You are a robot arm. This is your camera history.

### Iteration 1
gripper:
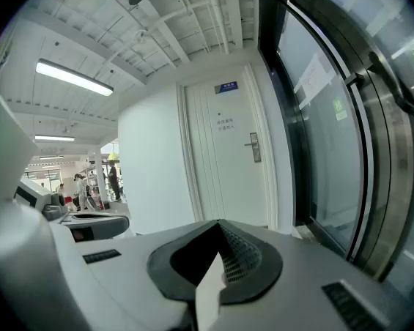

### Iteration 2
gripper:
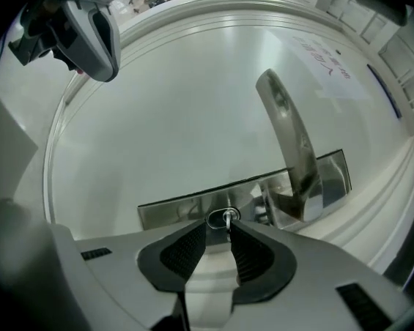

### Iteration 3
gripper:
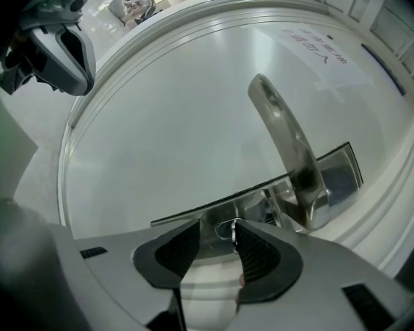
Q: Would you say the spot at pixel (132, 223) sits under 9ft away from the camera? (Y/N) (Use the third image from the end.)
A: Y.
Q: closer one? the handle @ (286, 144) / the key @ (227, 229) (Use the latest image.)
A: The handle.
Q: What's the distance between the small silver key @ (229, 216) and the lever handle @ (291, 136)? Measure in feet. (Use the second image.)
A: 0.3ft.
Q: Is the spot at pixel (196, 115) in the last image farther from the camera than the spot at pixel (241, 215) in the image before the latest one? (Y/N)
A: Y.
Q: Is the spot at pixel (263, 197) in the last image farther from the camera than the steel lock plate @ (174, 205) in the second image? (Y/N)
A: N.
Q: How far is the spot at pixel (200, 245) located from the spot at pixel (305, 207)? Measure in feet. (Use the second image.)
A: 0.3ft.
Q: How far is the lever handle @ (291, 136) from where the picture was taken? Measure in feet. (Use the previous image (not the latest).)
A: 0.2ft.
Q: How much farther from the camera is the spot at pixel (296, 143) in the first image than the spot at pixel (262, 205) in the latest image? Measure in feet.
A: 2.6ft.
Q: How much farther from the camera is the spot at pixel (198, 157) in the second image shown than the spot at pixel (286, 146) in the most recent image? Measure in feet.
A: 0.3ft.
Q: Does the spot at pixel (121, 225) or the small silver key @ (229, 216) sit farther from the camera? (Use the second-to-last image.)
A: The spot at pixel (121, 225).
